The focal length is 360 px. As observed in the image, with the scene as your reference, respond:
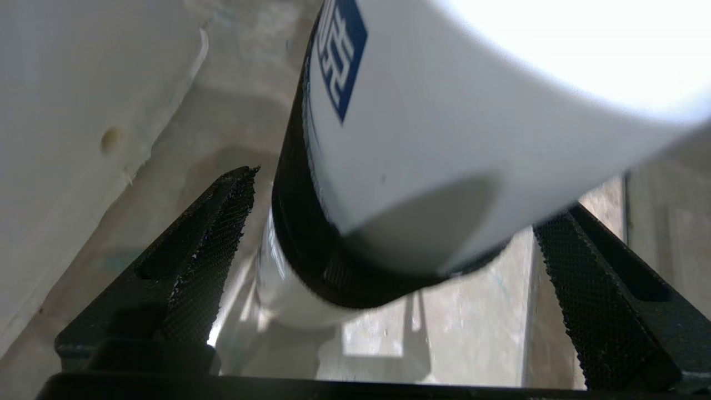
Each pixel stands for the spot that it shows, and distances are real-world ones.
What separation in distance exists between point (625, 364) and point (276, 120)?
0.287m

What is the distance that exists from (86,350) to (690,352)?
109 mm

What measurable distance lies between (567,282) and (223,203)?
9.4 centimetres

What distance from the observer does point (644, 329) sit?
7.0 cm

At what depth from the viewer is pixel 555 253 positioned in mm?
101

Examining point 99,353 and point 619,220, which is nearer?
point 99,353

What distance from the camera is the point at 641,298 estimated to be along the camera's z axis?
77mm

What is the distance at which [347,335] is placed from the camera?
0.845 feet

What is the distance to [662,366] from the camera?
0.066 m

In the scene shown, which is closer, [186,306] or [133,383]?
[133,383]

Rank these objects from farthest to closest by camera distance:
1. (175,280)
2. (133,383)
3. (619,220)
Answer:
(619,220)
(175,280)
(133,383)

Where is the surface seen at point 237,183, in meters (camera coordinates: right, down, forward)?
(-0.036, -0.005, 0.109)

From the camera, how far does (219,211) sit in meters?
0.096

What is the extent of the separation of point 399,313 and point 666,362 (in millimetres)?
218

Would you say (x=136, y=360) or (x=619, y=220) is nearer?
(x=136, y=360)

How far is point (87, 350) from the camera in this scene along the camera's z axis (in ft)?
0.206

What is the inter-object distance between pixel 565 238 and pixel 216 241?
9.3 cm

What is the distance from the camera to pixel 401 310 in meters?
0.276

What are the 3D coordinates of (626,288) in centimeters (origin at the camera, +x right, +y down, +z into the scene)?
(5.9, 1.9, 7.8)

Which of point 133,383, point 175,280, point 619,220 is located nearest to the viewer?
point 133,383

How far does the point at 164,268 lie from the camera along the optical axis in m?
0.081

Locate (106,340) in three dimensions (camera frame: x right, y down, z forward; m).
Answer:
(-0.043, 0.024, 0.061)

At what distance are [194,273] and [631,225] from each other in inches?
16.21
